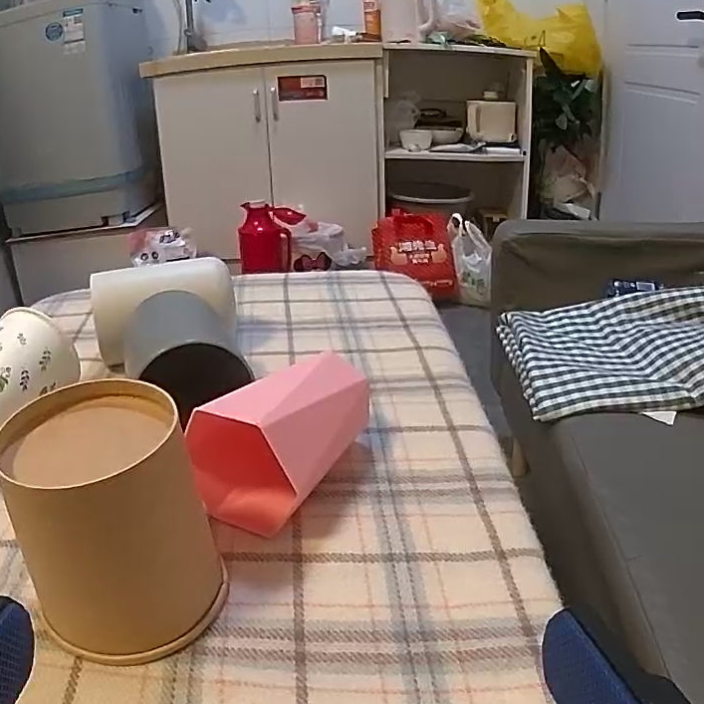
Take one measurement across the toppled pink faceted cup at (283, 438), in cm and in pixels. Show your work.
Real size ≈ 6.1 cm
Endpoints: (257, 380), (309, 496)
Size in pixels = √((309 − 257)² + (496 − 380)²) = 127 px
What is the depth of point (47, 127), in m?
1.68
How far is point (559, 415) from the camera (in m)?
0.74
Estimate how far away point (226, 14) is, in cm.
186.8
